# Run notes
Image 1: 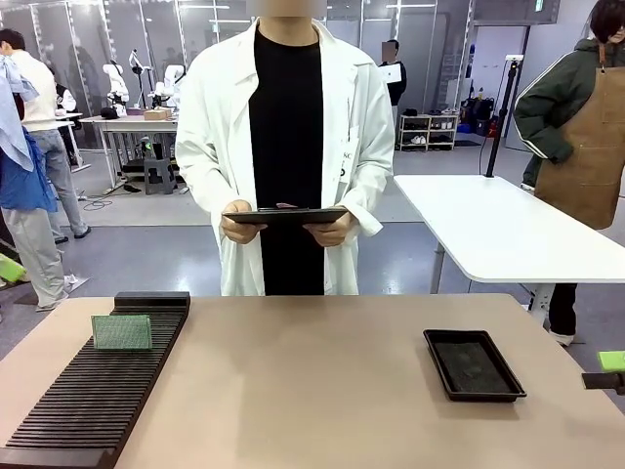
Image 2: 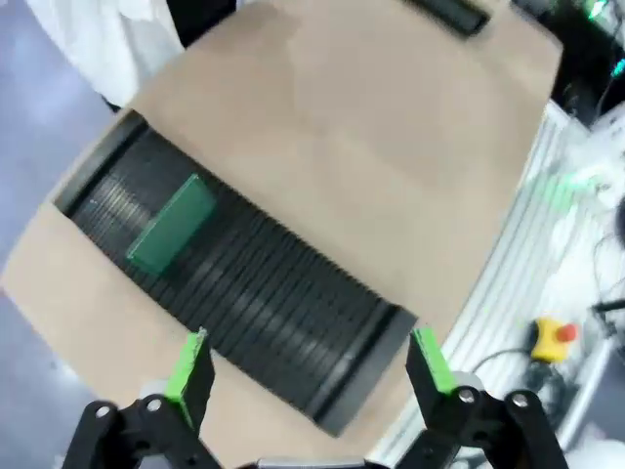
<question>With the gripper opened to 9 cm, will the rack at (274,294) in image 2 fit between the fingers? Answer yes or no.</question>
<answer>no</answer>
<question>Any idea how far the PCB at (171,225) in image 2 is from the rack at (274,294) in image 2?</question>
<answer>15.0 cm</answer>
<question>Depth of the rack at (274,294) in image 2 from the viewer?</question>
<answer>43.0 cm</answer>
